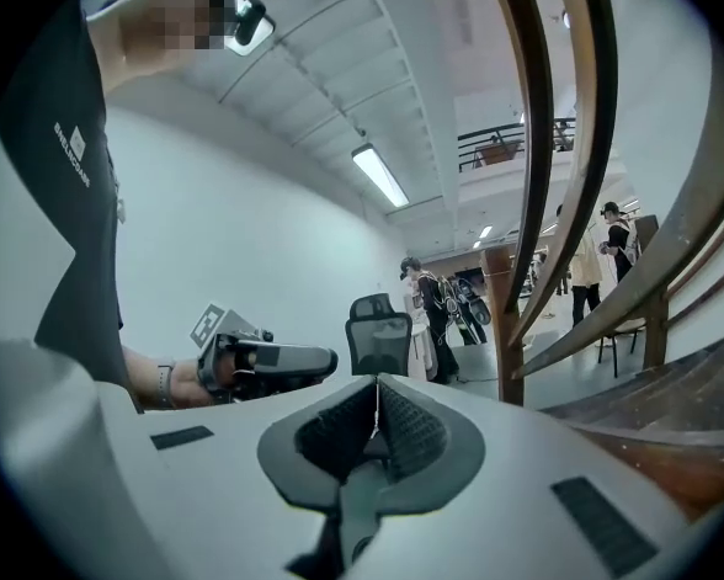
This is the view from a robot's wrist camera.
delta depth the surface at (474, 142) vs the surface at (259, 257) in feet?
4.8 ft

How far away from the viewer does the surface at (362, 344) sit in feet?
4.6 ft

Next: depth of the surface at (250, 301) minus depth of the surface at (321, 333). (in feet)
-1.6 ft

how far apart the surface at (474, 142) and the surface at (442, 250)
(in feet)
11.1 ft

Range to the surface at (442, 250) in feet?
18.3 ft

